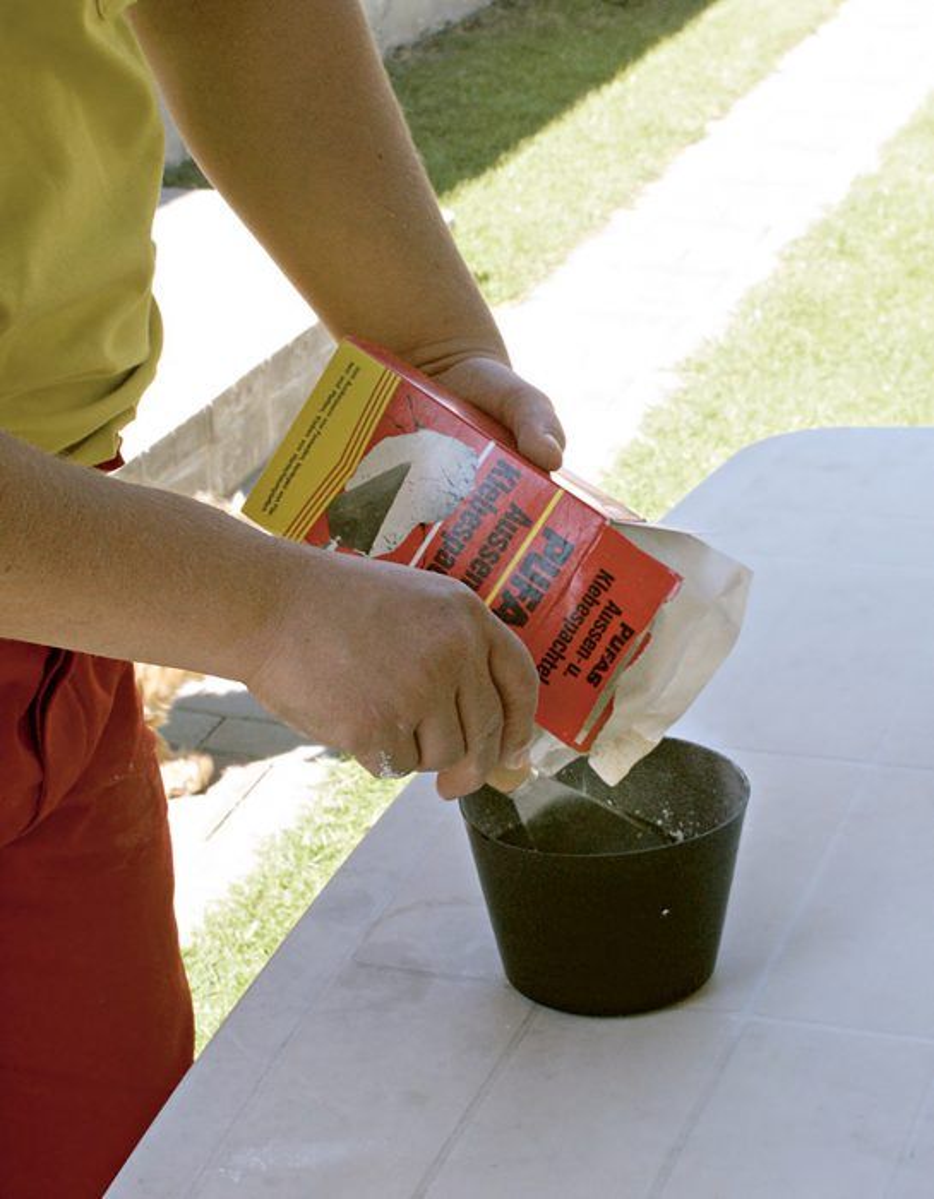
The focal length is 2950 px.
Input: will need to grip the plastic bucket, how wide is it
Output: 0.15 m
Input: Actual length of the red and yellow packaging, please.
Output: 0.21 m
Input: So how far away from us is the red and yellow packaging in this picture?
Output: 1.46 m
